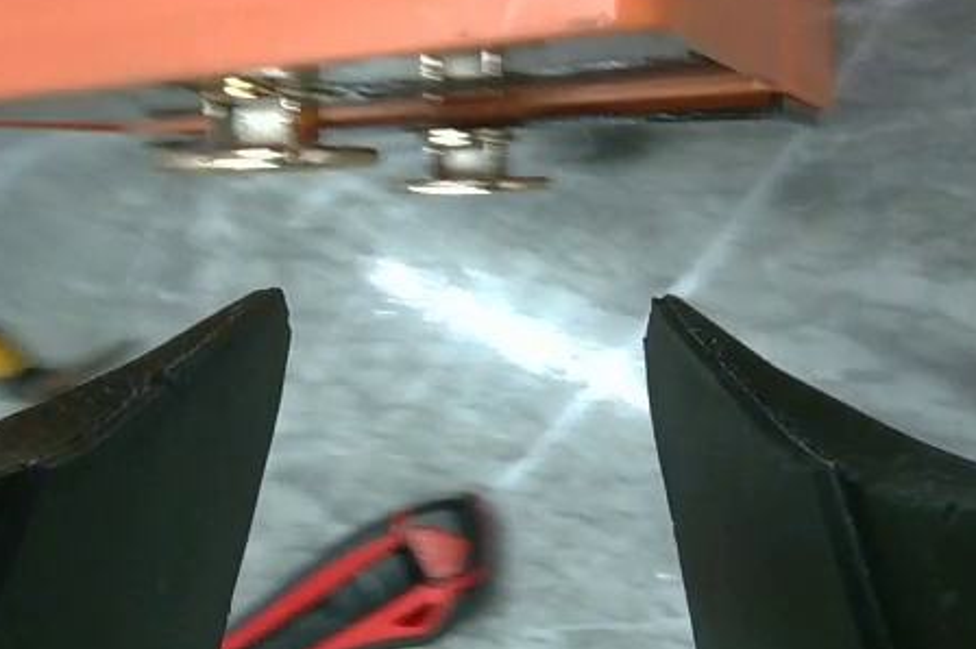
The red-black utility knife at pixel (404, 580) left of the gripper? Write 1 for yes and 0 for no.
1
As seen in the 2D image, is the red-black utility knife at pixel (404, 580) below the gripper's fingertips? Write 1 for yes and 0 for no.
1
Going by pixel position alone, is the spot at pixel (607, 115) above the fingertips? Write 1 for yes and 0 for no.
1
